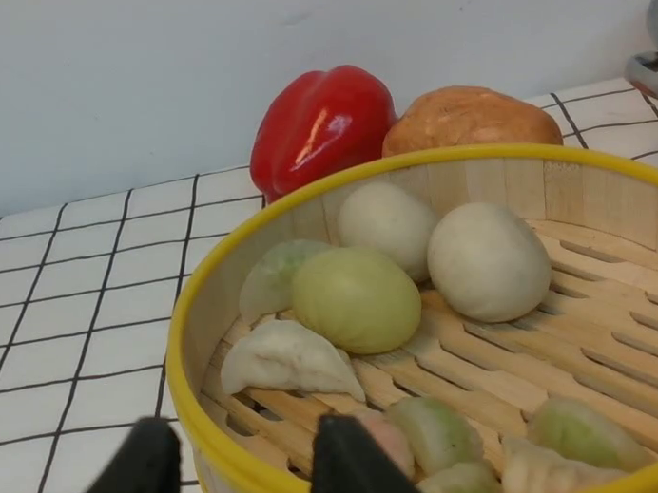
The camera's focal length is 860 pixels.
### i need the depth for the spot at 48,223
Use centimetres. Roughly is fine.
I'd estimate 55 centimetres.

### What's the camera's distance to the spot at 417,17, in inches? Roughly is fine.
Roughly 21 inches from the viewpoint.

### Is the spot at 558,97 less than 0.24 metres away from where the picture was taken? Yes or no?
No

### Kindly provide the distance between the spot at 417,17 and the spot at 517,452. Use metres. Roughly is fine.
0.33 metres

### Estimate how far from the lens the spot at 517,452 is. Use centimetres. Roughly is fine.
28 centimetres.

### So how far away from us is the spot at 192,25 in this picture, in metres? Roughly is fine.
Looks like 0.53 metres.

